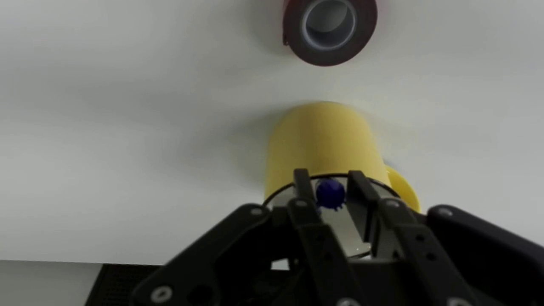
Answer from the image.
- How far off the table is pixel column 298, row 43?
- It's 2.4 cm up.
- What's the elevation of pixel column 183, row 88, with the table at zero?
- Its height is 0.0 cm.
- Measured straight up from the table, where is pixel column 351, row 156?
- Its height is 6.6 cm.
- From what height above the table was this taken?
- The camera is at 20.5 cm.
